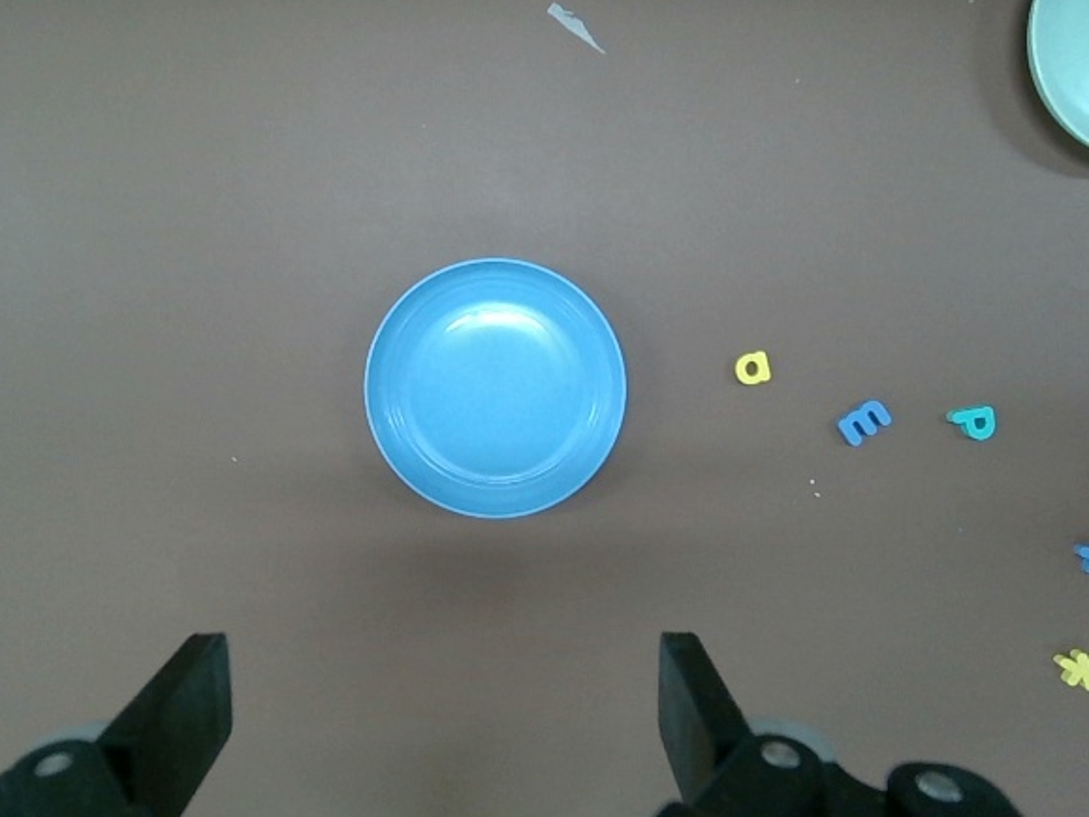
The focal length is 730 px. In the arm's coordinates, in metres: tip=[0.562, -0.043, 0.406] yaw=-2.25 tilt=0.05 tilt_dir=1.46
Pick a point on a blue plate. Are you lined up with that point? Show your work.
Blue plate: pixel (493, 366)
Spot straight below the gripper: (503, 392)
Gap right in the picture ≈ -0.006 m
Gap up in the picture ≈ 0.021 m
Picture right, in the arm's axes = (cos(yaw), sin(yaw)) = (cos(-2.25), sin(-2.25)) = (-0.628, -0.778)
Picture up, in the arm's axes = (-sin(yaw), cos(yaw)) = (0.778, -0.628)
Move = gap right × picture right + gap up × picture up = -0.006 × (-0.628, -0.778) + 0.021 × (0.778, -0.628) = (0.020, -0.009) m
Target = tip + move = (0.562, -0.043) + (0.020, -0.009) = (0.582, -0.052) m
Distance to move = √(0.020² + (-0.009)²) = 0.022 m
Lined up (within 0.02 m)? 0.022 ≥ 0.02, so no
